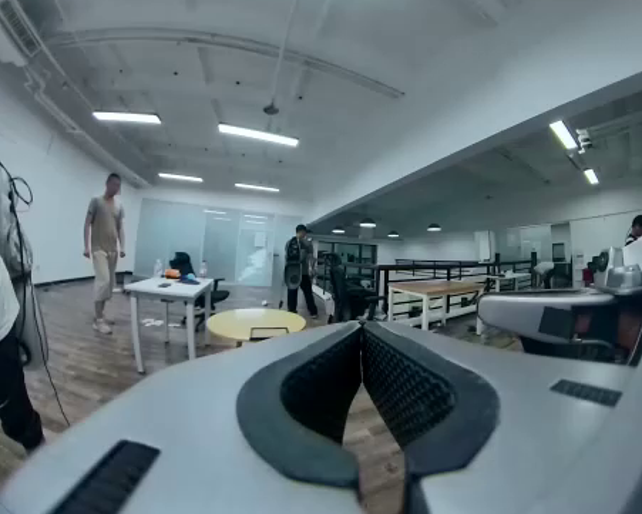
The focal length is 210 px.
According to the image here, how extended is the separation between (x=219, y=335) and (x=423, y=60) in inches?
131.51

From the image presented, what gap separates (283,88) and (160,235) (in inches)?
223.04

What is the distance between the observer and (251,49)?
1.844 meters

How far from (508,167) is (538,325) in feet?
20.296

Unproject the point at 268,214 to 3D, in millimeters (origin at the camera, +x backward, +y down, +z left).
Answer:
(-6708, -1305, 1675)

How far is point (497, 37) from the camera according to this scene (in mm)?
910

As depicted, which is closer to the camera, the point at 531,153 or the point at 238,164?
the point at 531,153

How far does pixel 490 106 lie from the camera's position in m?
1.203

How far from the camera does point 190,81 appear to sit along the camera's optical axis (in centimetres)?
265.6

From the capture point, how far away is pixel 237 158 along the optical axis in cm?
589.1

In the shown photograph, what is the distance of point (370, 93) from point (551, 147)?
414.7 centimetres

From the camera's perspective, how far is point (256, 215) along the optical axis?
664.6cm

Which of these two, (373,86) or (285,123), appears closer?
(373,86)

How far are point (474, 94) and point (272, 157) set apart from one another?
5328 mm

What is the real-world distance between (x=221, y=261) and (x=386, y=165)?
18.587 feet

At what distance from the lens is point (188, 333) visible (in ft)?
5.705

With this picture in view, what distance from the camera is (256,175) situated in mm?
6450

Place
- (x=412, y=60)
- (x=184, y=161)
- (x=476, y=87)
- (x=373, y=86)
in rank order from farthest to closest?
(x=184, y=161) > (x=373, y=86) > (x=412, y=60) > (x=476, y=87)

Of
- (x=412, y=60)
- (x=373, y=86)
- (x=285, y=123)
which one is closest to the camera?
(x=412, y=60)

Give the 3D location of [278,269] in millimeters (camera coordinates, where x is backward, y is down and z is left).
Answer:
(-6922, 415, 1344)

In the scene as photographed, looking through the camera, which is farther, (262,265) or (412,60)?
(262,265)

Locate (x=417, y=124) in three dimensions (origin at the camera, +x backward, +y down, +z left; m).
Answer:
(-2.121, -1.606, -1.150)

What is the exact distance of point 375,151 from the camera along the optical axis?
3.095 meters
